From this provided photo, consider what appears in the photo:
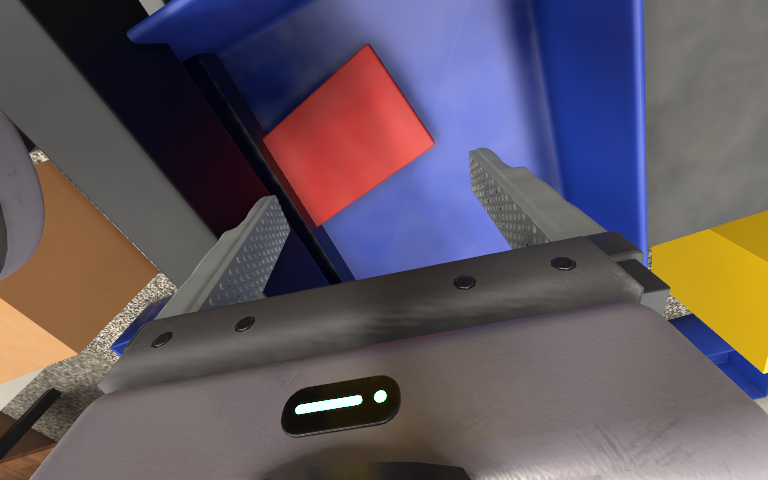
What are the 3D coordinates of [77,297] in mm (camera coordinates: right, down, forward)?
(-1045, 196, 1094)

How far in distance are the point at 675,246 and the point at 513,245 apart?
139.0 centimetres

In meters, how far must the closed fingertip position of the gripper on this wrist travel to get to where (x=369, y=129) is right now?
0.098

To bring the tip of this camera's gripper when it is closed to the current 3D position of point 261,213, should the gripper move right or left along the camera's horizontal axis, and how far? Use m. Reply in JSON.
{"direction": "left", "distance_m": 0.056}

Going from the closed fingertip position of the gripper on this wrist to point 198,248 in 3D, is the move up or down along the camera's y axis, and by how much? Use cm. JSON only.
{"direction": "down", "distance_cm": 3.1}

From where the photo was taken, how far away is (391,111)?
0.251m

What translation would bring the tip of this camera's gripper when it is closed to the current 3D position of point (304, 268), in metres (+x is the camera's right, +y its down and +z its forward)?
(-0.050, 0.047, 0.041)

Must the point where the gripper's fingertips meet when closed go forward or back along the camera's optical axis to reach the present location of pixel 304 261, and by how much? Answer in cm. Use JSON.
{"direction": "forward", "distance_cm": 4.4}

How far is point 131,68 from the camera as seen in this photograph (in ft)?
0.459

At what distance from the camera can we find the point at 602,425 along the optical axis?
0.132 feet

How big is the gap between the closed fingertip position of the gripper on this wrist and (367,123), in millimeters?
99

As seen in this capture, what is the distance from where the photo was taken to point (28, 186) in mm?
294

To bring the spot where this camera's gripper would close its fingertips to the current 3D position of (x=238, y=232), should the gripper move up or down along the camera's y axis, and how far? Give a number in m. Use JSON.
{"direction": "down", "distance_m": 0.024}

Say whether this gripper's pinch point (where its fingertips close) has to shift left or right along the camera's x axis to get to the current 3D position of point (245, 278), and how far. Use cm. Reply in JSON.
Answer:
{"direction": "left", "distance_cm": 5.2}

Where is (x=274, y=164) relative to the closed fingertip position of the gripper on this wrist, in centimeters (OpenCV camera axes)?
(-8.7, -3.7, 8.9)

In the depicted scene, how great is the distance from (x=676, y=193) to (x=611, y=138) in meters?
0.207

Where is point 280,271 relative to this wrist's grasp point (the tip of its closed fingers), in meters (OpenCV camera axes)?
(-0.057, 0.046, 0.011)

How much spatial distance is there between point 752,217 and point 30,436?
3.746m

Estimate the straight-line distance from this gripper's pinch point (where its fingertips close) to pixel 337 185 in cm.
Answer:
11.1

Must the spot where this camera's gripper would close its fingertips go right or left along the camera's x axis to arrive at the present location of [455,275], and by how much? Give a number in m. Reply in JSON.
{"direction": "right", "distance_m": 0.021}
